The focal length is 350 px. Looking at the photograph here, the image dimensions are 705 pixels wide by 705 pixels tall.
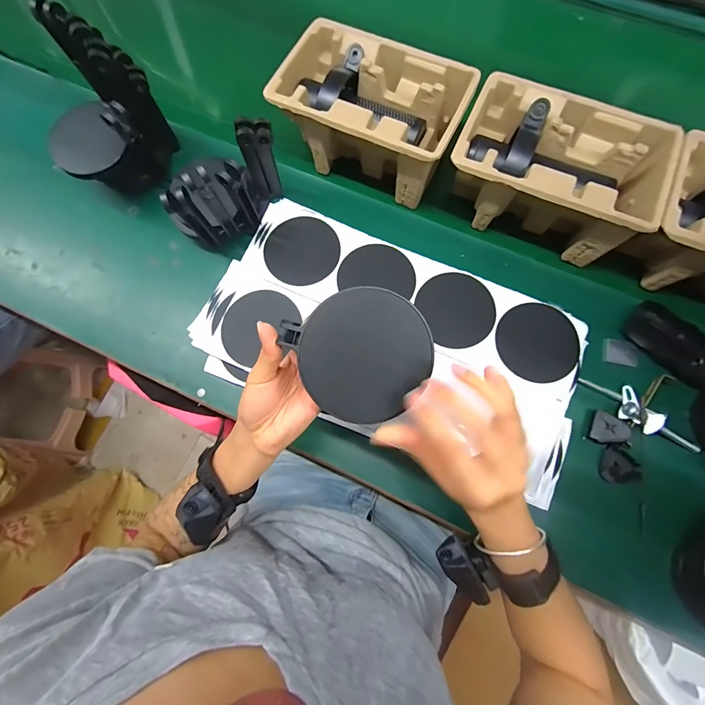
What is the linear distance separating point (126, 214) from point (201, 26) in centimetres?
123.8

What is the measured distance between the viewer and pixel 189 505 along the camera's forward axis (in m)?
0.291

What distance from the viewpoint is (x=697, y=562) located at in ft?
1.119

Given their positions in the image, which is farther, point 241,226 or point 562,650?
point 241,226

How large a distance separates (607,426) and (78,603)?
0.506 m

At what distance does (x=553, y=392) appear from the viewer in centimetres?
39.5

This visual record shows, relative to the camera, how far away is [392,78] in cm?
45.4

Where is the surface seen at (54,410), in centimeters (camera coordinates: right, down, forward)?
(-102.5, 19.9, 118.1)

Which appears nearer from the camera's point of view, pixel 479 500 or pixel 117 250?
pixel 479 500

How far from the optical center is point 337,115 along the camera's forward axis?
40.6cm

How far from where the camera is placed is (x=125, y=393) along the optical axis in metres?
1.134

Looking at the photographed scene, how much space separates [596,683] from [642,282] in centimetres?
43.4

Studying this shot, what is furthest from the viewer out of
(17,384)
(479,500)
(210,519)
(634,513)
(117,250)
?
(17,384)

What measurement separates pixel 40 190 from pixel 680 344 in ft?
2.909

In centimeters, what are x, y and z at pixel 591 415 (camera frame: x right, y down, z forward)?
(27.6, 7.2, 40.8)

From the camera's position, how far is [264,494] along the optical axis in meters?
0.512

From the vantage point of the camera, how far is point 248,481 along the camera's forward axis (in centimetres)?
32.9

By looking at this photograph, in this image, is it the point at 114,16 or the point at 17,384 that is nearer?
the point at 114,16

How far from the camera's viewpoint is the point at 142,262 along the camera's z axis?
0.474 m

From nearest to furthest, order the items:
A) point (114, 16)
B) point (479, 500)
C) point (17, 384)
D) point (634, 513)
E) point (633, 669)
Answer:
point (479, 500) < point (634, 513) < point (633, 669) < point (114, 16) < point (17, 384)

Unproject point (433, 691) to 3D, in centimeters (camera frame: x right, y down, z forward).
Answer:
(5.4, 22.7, 23.6)

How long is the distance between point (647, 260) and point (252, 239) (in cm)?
51.1

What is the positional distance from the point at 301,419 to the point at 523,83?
17.96 inches
